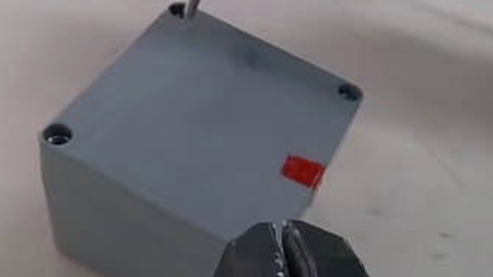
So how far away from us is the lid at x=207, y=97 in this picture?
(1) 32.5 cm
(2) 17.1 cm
2
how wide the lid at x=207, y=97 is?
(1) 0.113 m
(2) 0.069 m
2
